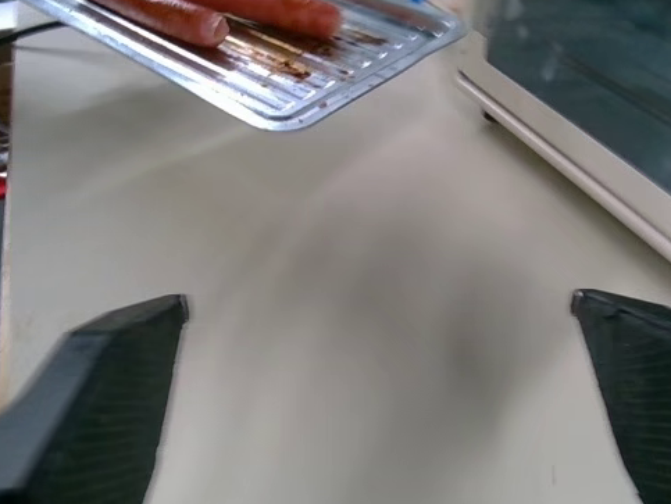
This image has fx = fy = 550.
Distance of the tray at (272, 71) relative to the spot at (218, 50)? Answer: Around 0.032 m, point to point.
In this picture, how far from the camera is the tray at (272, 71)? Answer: It's about 0.241 m away.
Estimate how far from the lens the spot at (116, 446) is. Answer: That's 0.070 m.
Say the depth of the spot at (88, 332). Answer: 0.076 m or so.
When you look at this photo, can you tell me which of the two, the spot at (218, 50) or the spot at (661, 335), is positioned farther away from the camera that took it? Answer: The more distant is the spot at (218, 50).
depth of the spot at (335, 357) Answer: 0.224 m.
